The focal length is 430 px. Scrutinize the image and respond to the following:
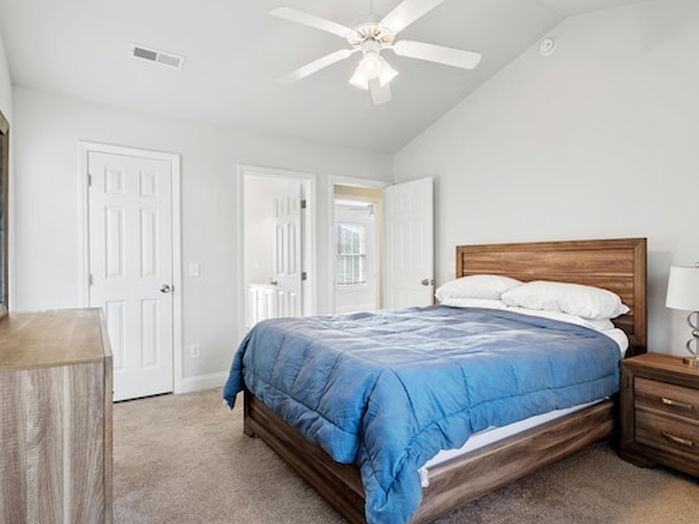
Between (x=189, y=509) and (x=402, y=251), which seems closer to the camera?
(x=189, y=509)

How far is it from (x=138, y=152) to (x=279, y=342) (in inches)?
90.5

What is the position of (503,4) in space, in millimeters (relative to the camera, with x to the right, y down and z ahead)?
(1166, -1940, 3168)

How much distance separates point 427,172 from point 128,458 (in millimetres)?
3740

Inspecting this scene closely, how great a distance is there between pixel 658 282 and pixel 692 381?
885 millimetres

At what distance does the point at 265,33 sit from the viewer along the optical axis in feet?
10.0

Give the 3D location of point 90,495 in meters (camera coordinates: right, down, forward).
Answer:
(-0.64, 0.58, 1.10)

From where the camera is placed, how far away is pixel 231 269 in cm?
412

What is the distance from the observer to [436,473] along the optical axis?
5.74 feet

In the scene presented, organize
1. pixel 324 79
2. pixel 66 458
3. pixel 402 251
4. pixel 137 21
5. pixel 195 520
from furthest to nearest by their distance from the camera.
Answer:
pixel 402 251
pixel 324 79
pixel 137 21
pixel 195 520
pixel 66 458

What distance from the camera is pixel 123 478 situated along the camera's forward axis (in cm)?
242

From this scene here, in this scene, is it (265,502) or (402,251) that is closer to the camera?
(265,502)

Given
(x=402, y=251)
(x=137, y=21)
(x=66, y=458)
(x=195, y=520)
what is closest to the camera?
(x=66, y=458)

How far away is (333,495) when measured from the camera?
201cm

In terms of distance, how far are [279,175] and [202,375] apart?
206 centimetres

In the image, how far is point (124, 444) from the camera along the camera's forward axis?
2.86 metres

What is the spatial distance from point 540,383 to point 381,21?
1.99 metres

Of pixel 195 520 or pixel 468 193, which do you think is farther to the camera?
pixel 468 193

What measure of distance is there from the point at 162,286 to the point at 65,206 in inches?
37.7

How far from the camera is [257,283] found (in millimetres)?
6105

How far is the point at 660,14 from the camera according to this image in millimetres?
2837

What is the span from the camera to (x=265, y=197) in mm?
6156

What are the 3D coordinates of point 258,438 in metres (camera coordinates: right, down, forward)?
(-0.60, 1.18, 2.90)
